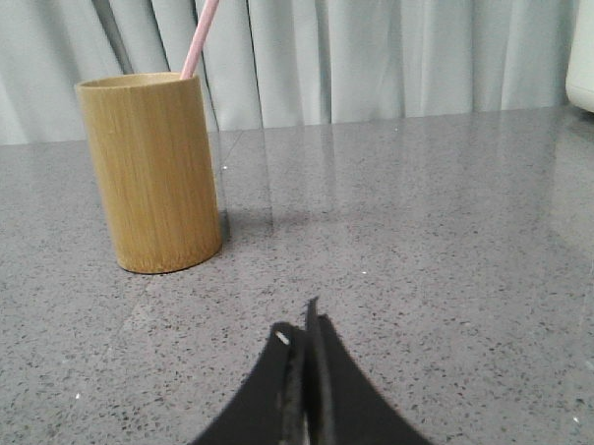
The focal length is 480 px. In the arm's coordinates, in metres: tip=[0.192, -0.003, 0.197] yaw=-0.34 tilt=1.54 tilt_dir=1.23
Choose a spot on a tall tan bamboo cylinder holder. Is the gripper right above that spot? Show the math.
Tall tan bamboo cylinder holder: at (155, 171)
Spot straight below the gripper: below the picture
Error right in the picture ≈ -0.096 m
Error up in the picture ≈ 0.212 m
Picture right, in the arm's axes = (cos(yaw), sin(yaw)) = (cos(-0.34), sin(-0.34)) = (0.943, -0.333)
Picture up, in the arm's axes = (-sin(yaw), cos(yaw)) = (0.333, 0.943)
Move = error right * picture right + error up * picture up = -0.096 * (0.943, -0.333) + 0.212 * (0.333, 0.943) = (-0.020, 0.232) m
Goal = tip + move = (0.192, -0.003) + (-0.020, 0.232) = (0.172, 0.229) m
Length of the move = sqrt((-0.020)^2 + 0.232^2) = 0.233 m
Lined up (within 0.02 m)? 0.233 >= 0.02, so no
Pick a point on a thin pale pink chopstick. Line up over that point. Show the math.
Thin pale pink chopstick: at (199, 40)
Spot straight below the gripper: below the picture
Error right in the picture ≈ -0.058 m
Error up in the picture ≈ 0.245 m
Picture right, in the arm's axes = (cos(yaw), sin(yaw)) = (cos(-0.34), sin(-0.34)) = (0.943, -0.333)
Picture up, in the arm's axes = (-sin(yaw), cos(yaw)) = (0.333, 0.943)
Move = error right * picture right + error up * picture up = -0.058 * (0.943, -0.333) + 0.245 * (0.333, 0.943) = (0.027, 0.250) m
Goal = tip + move = (0.192, -0.003) + (0.027, 0.250) = (0.219, 0.247) m
Length of the move = sqrt(0.027^2 + 0.250^2) = 0.251 m
Already lined up (within 0.02 m)? 0.251 >= 0.02, so no
